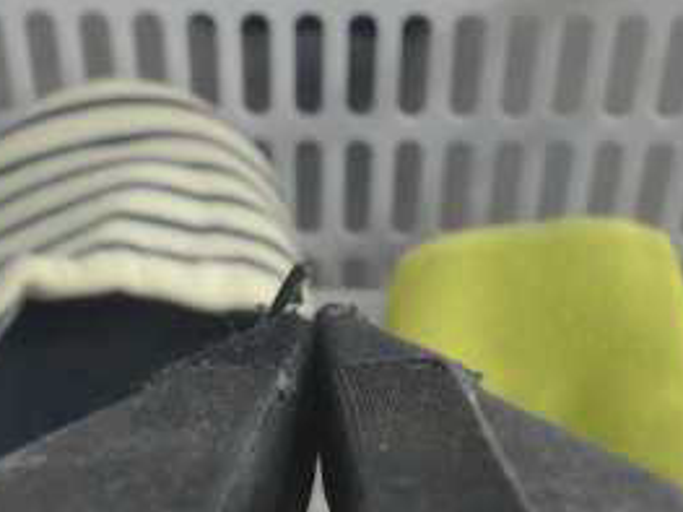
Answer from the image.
- Please report how much more distance separates the camera from pixel x=442, y=136 than from pixel x=437, y=331. Answer in inches. Number only.
= 3.2
- Please report how much more distance separates the camera from pixel x=533, y=115 than from the slipper located at x=81, y=237. Answer in inches. Number only.
= 4.2
- Please report how much more distance separates the camera from pixel x=624, y=126 than from pixel x=105, y=323. Answer in inches. Number only.
= 4.7
- How far back from the lens is pixel x=380, y=230? Answer in inches. Number only.
= 21.3
